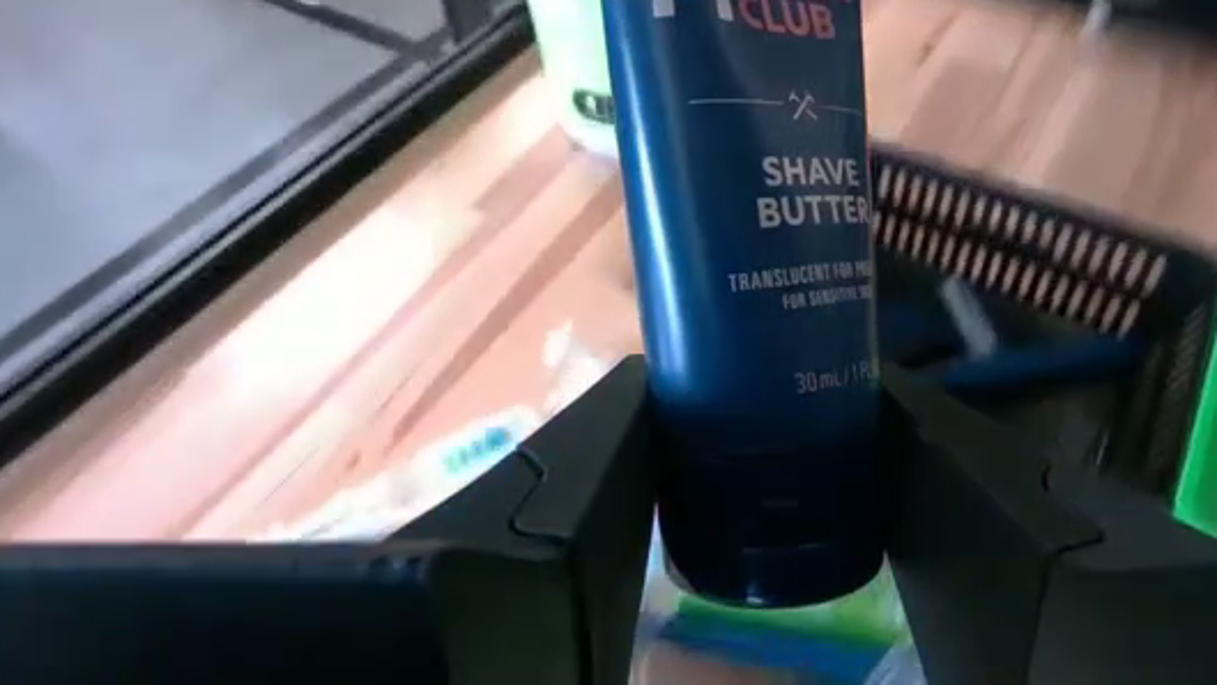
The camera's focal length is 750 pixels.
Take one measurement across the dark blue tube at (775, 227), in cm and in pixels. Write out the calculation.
Real size ~ 3.0 cm
Edges: (630, 235), (871, 223)
Apparent size = sqrt((871 - 630)**2 + (235 - 223)**2) = 241 px
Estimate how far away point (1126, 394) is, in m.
0.292
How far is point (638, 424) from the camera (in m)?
0.085
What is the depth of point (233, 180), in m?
1.793
